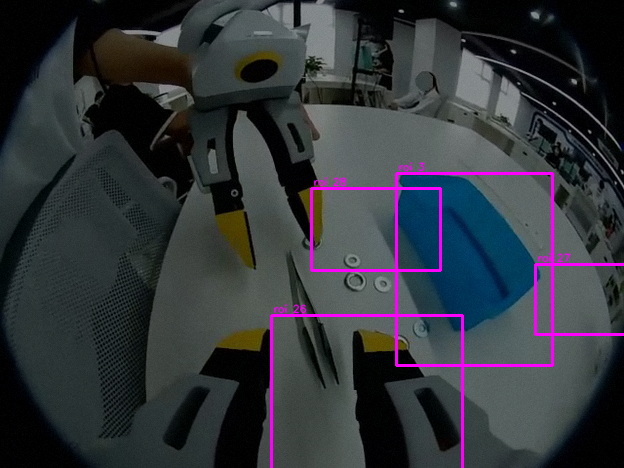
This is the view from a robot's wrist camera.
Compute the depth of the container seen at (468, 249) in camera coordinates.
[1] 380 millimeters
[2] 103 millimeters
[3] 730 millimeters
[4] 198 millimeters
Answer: 4
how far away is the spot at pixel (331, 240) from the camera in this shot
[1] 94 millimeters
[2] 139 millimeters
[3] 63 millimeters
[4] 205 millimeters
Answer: 4
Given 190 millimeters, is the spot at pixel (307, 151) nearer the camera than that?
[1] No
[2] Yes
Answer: 2
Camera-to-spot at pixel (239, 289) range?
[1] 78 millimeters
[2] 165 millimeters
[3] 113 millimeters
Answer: 2
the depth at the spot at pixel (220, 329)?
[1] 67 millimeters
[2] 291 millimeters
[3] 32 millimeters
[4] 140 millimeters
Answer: 4
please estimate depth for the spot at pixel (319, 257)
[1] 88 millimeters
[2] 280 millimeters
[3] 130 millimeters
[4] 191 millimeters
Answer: 4
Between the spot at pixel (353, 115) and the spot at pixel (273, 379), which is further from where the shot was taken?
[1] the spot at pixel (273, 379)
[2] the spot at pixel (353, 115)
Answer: 2
